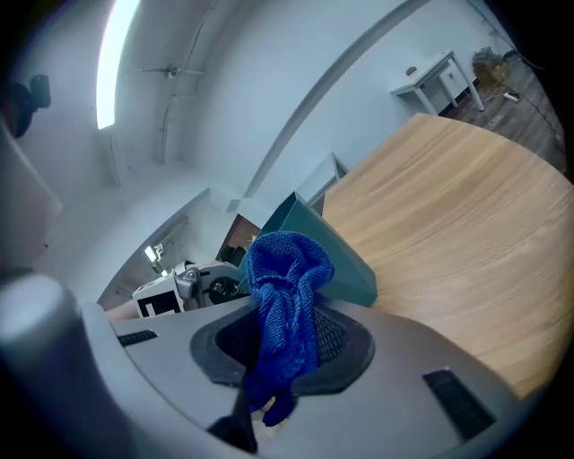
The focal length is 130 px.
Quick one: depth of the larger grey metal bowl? not in frame
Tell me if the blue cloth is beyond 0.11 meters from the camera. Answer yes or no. no
